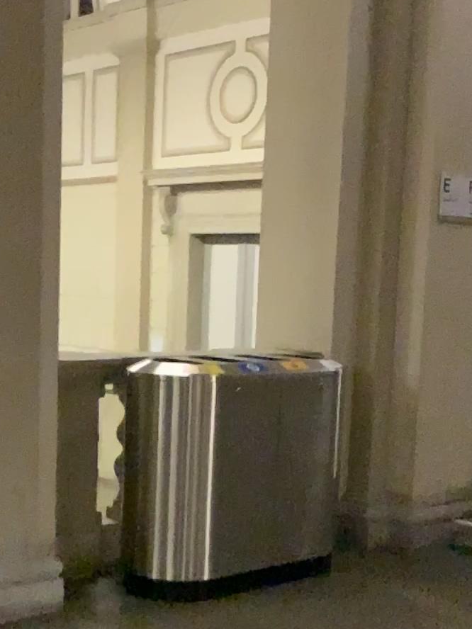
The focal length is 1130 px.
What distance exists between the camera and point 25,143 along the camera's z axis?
175 inches

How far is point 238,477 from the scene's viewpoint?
4.93m

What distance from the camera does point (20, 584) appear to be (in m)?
4.44

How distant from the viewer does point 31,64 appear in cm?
444

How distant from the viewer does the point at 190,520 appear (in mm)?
4691

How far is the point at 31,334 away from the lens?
4.50 meters

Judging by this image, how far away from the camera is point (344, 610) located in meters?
4.81
